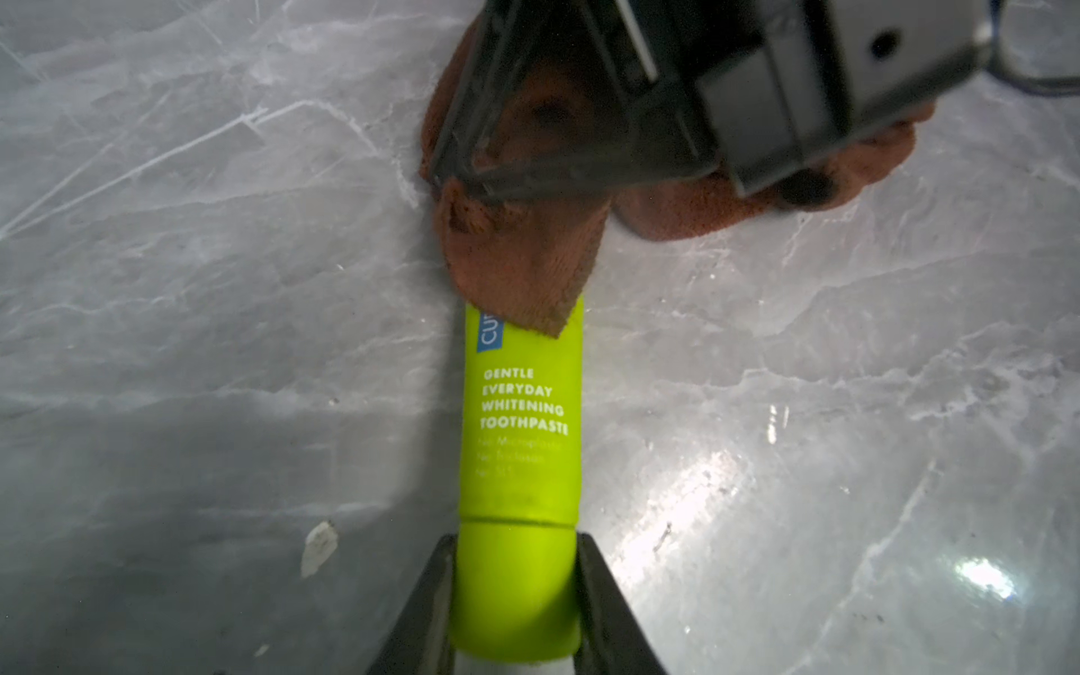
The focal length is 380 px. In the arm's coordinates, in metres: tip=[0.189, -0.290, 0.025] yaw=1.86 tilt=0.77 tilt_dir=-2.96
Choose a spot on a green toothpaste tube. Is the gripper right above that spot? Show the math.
Green toothpaste tube: at (523, 421)
Going straight down, the gripper lands at: (524, 552)
Error right in the image: about -0.001 m
Error up in the image: about 0.028 m
Image right, in the arm's axes = (cos(yaw), sin(yaw)) = (cos(1.86), sin(1.86)) = (-0.285, 0.958)
Image up, in the arm's axes = (-sin(yaw), cos(yaw)) = (-0.958, -0.285)
Move = error right * image right + error up * image up = -0.001 * (-0.285, 0.958) + 0.028 * (-0.958, -0.285) = (-0.027, -0.009) m
Target = tip + move = (0.189, -0.290) + (-0.027, -0.009) = (0.162, -0.299) m
Length of the move = sqrt((-0.027)^2 + (-0.009)^2) = 0.028 m
Lined up (within 0.02 m)? 0.028 >= 0.02, so no
